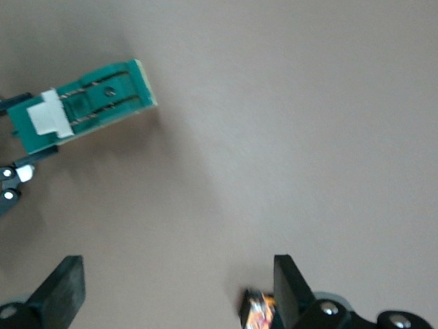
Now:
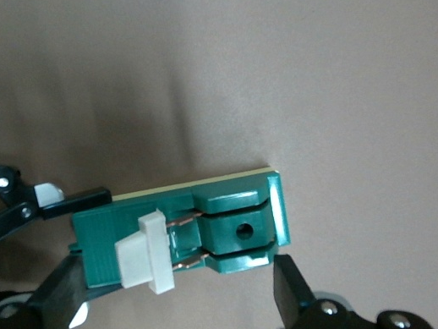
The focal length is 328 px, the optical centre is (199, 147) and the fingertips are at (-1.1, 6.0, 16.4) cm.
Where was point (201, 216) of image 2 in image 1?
[83, 89]
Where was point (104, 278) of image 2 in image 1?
[36, 146]
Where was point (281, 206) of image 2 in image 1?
[144, 81]
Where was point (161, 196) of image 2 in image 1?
[60, 87]
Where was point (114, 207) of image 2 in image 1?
[32, 99]
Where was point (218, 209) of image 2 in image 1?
[90, 81]
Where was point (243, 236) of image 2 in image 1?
[109, 95]
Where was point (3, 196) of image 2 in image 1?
out of view
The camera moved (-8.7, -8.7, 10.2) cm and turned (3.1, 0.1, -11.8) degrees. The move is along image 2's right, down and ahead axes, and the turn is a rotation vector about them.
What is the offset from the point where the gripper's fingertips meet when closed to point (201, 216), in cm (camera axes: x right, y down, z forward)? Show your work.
In image 1: (83, 89)
Lens distortion: small
Without the rotation = (83, 89) rotated by (-3.1, -0.1, 11.8) degrees = (96, 85)
Shift in y = 85 − 216 = -131 px
Pixels from centre = 85 − 147 = -62 px
Depth = (focal length × move down − pixels from centre × move ahead) ÷ shift = (328 × (-8.7) − (-62) × 10.2) ÷ (-131) = (-2853.6 − (-632.4)) ÷ (-131) = -2221.2 ÷ (-131) = 17.0 cm
Right of the camera = (x − centre x) × depth ÷ focal length = (201 − 199) × 17.0 ÷ 328 = 0.1 cm
Down from the camera = (y − centre y) × depth ÷ focal length = (216 − 147) × 17.0 ÷ 328 = 3.6 cm
Offset = (right, down, depth) − fingertips = (0.1, 3.6, 17.0) − (-1.1, 6.0, 16.4) = (1.2, -2.4, 0.6) cm
If I closed now, would that point be between the fingertips? no
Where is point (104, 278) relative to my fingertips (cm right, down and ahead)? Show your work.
In image 1: (36, 146)
Lens distortion: small
Without the rotation = (36, 146) rotated by (-3.1, -0.1, 11.8) degrees = (37, 130)
Shift in y = 130 − 278 = -148 px
Pixels from centre = 130 − 147 = -17 px
Depth = (focal length × move down − pixels from centre × move ahead) ÷ shift = (328 × (-8.7) − (-17) × 10.2) ÷ (-148) = (-2853.6 − (-173.4)) ÷ (-148) = -2680.2 ÷ (-148) = 18.1 cm
Right of the camera = (x − centre x) × depth ÷ focal length = (104 − 199) × 18.1 ÷ 328 = -5.2 cm
Down from the camera = (y − centre y) × depth ÷ focal length = (278 − 147) × 18.1 ÷ 328 = 7.2 cm
Offset = (right, down, depth) − fingertips = (-5.2, 7.2, 18.1) − (-1.1, 6.0, 16.4) = (-4.1, 1.2, 1.7) cm
If I closed now, would that point be between the fingertips? no
